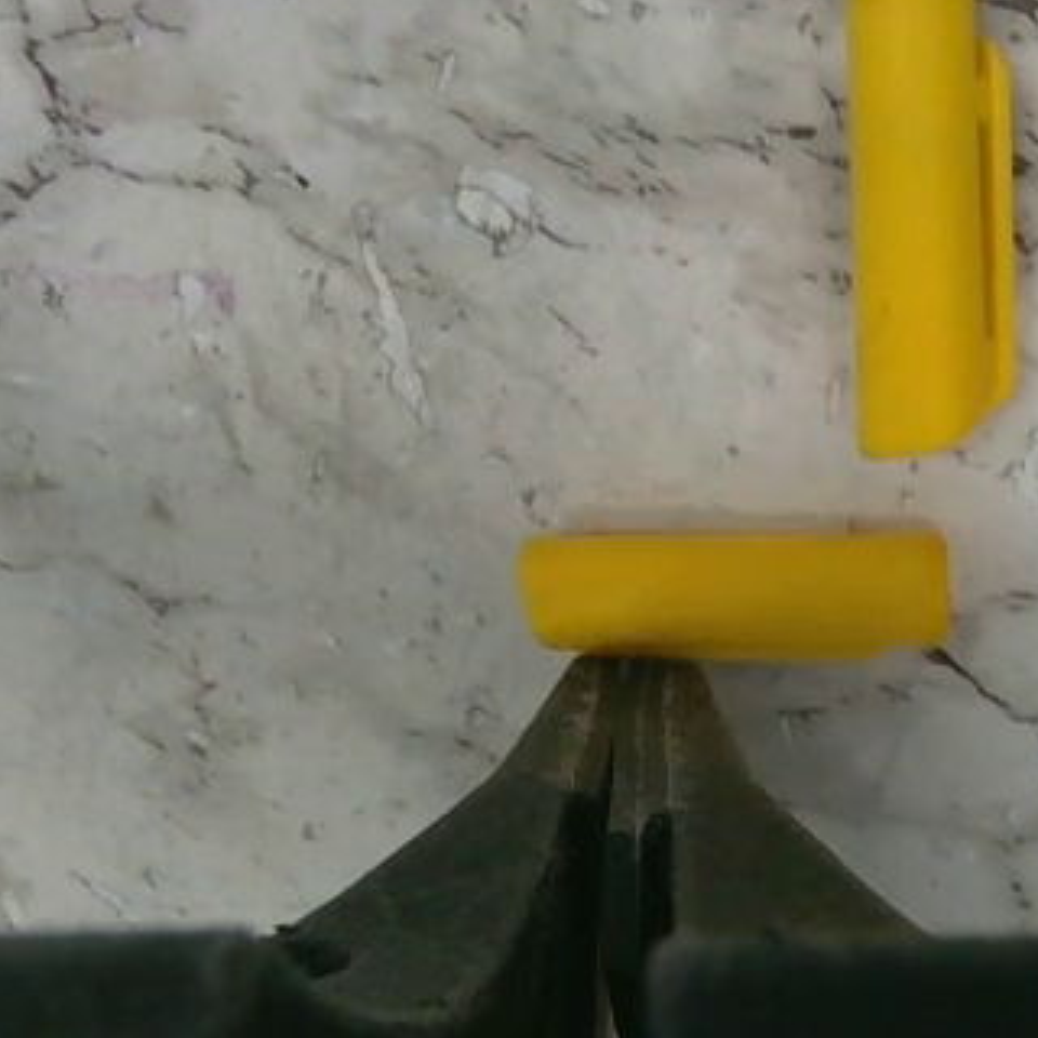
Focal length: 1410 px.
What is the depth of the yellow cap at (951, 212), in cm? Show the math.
Physical size ≈ 1.4 cm
Edges: (855, 215), (1011, 211)
Size in pixels = √((1011 - 855)² + (215 - 211)²) = 156 px
Depth = focal length · physical size / size in pixels = 1410 · 1.4 / 156 = 12.7 cm
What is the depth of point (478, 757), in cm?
15.9
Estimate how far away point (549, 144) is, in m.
0.135
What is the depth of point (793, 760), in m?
0.152
